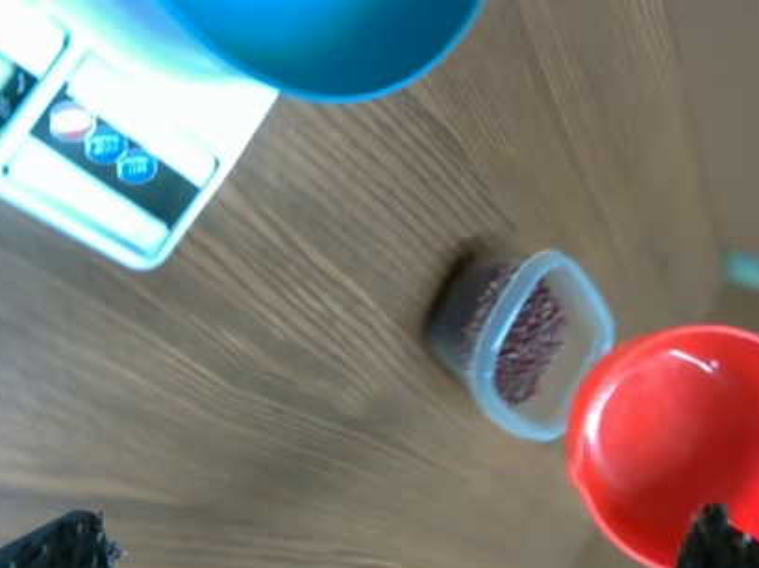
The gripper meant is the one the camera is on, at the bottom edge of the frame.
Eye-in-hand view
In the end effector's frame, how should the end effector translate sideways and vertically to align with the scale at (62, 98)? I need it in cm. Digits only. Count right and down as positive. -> (-13, -5)
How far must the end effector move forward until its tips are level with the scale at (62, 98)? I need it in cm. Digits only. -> 17
